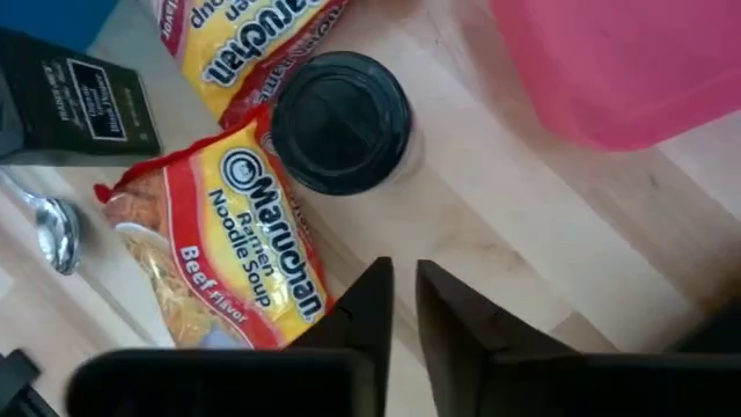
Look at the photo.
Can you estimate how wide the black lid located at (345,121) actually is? 4.2 centimeters.
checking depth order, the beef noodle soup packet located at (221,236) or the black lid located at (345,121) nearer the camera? The black lid.
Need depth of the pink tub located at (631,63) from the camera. 19.1 centimeters.
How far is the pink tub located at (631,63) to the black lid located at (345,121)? 16.8 centimeters.
